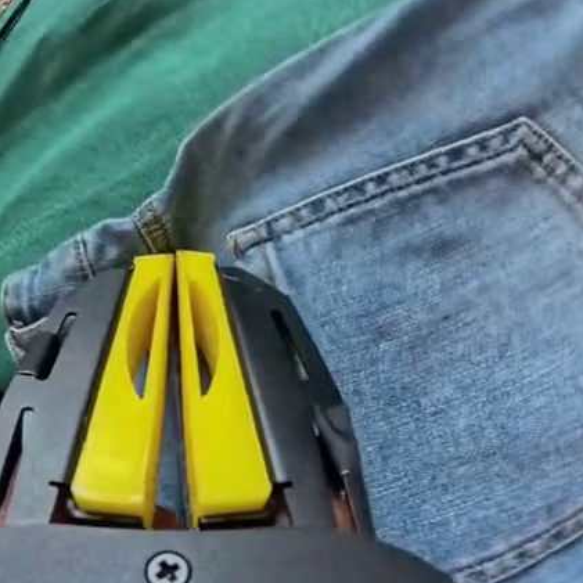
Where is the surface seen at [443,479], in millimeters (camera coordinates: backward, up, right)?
(-128, -65, 57)

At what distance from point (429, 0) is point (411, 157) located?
0.077m

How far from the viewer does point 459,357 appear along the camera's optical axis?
13.8 cm

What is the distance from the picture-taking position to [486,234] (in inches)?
5.66

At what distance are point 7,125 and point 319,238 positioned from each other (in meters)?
0.292

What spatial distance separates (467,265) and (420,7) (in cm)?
11.3

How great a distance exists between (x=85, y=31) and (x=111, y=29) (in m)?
0.026

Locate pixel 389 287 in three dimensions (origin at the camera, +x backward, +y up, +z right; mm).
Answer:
(-149, 1, 38)

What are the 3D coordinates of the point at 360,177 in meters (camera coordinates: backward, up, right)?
(-0.157, 0.045, 0.030)

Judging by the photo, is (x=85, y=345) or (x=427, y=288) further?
(x=427, y=288)

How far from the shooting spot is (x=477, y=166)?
147mm

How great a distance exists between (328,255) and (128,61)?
0.213 m

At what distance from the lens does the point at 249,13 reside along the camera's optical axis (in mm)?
212

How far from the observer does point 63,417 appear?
66 millimetres

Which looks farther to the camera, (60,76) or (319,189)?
(60,76)

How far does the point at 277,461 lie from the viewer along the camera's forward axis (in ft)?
0.236

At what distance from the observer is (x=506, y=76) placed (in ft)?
0.471

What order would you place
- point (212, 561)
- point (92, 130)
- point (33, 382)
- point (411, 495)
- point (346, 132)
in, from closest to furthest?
point (212, 561)
point (33, 382)
point (411, 495)
point (346, 132)
point (92, 130)

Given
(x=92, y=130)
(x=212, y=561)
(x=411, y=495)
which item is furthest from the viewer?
(x=92, y=130)

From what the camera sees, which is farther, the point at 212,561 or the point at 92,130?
the point at 92,130

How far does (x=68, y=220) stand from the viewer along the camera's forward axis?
0.701 feet

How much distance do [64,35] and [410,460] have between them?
14.53 inches

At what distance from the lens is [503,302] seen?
138 millimetres
